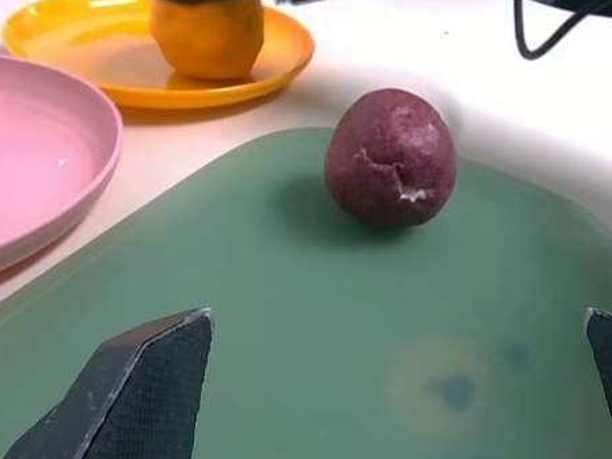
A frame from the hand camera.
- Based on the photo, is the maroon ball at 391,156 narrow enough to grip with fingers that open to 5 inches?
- yes
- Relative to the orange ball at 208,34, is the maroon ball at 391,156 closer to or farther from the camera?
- closer
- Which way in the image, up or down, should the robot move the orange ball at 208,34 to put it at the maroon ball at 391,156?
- down
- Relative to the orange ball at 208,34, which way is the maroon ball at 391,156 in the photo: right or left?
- right
